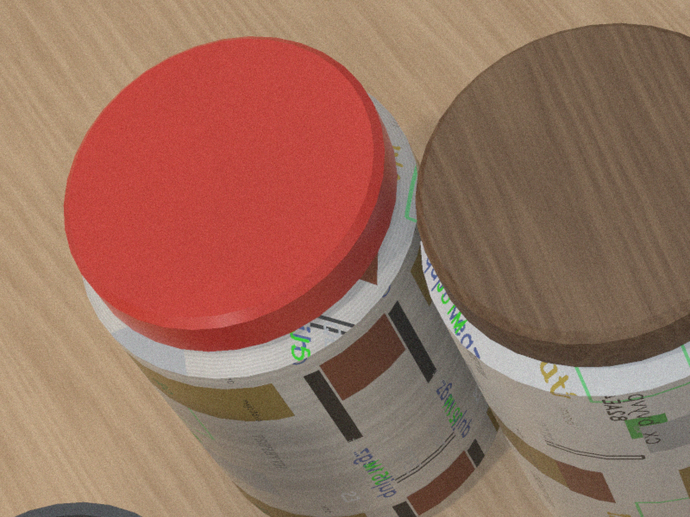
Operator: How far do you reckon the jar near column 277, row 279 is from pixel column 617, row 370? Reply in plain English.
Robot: The actual distance between the jar near column 277, row 279 and pixel column 617, row 370 is close to 76 millimeters.
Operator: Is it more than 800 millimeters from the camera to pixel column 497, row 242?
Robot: no
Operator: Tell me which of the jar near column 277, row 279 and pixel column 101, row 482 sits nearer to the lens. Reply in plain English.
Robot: Depth-wise, of the jar near column 277, row 279 and pixel column 101, row 482, the nearer is the jar near column 277, row 279.
